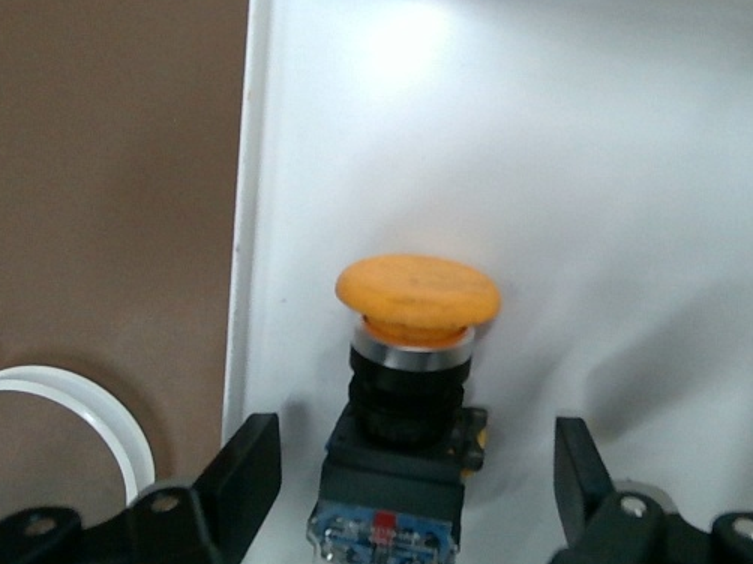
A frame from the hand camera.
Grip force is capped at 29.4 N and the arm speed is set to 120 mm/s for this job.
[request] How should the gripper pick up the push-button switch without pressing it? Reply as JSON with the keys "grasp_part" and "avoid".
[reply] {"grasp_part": "sides of the black body", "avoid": "pushing down on the cap"}
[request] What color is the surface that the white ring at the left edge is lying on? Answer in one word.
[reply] Brown
[request] What's the distance from the claw tips to the button seen at (416, 362) in centimetres? Number only.
[reply] 3.5
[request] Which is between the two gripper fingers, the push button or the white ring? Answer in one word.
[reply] Button
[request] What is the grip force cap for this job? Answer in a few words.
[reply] 29.4 N
